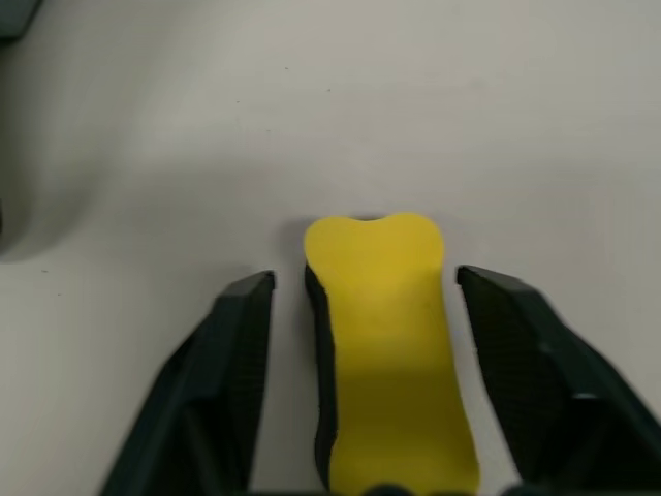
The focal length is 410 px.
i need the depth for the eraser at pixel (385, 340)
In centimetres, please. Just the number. 10.1
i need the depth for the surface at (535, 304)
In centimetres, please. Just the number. 7.6
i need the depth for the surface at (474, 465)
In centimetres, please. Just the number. 8.7
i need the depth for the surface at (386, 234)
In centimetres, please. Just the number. 11.7
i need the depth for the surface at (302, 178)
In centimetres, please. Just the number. 14.4
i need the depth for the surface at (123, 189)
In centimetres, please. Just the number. 13.7
